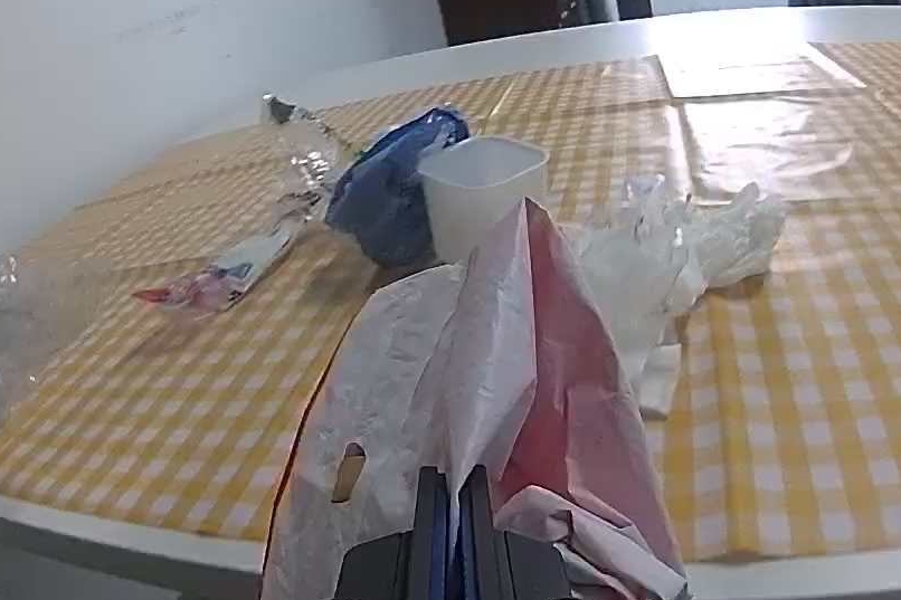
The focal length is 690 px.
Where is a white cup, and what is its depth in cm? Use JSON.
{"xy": [479, 177], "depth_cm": 38.7}
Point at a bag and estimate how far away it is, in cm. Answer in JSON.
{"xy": [484, 363], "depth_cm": 12.9}
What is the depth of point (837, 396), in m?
0.234
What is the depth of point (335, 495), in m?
0.133
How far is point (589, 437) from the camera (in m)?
0.132
